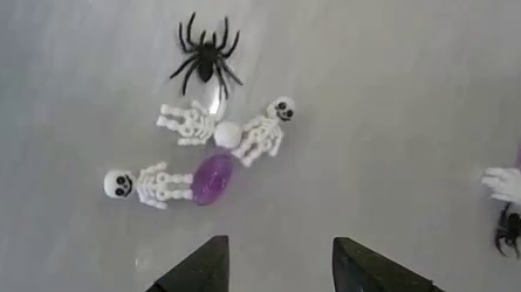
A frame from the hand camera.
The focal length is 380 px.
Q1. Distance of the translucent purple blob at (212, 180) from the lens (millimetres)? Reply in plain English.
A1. The depth of the translucent purple blob at (212, 180) is 168 millimetres.

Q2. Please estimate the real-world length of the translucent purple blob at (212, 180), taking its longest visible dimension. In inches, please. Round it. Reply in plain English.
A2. The actual length of the translucent purple blob at (212, 180) is close to 1 inch.

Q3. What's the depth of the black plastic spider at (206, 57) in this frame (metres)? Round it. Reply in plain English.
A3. Along the camera's viewing axis, the black plastic spider at (206, 57) is 0.16 metres out.

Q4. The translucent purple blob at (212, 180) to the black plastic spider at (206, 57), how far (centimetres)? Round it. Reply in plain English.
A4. Measured in 3D, the distance from the translucent purple blob at (212, 180) to the black plastic spider at (206, 57) is 5 centimetres.

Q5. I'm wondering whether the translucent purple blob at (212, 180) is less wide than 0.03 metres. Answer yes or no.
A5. Yes.

